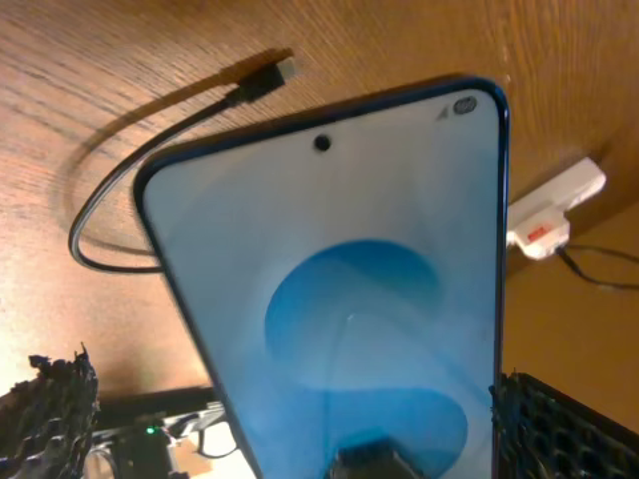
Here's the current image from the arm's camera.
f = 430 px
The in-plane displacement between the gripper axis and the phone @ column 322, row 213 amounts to 0.5 cm right and 3.9 cm up.
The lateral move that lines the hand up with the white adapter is 23.9 cm right.
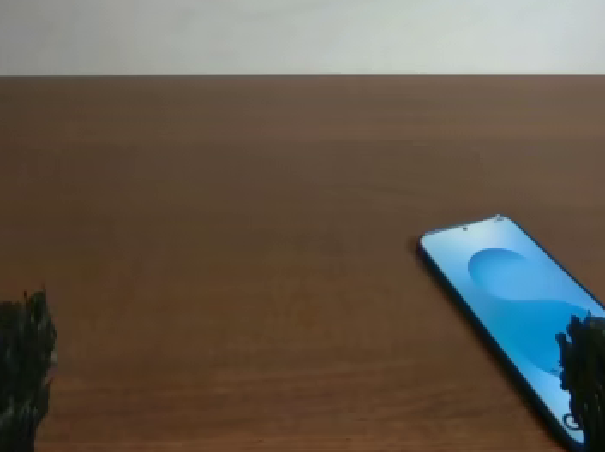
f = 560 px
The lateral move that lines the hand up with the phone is 12.0 cm right.
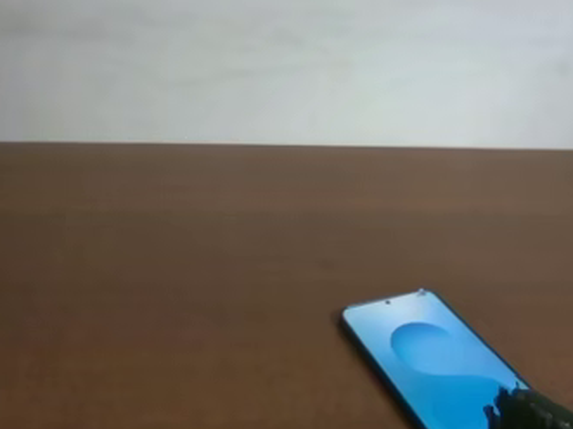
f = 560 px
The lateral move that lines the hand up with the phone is 11.8 cm right.
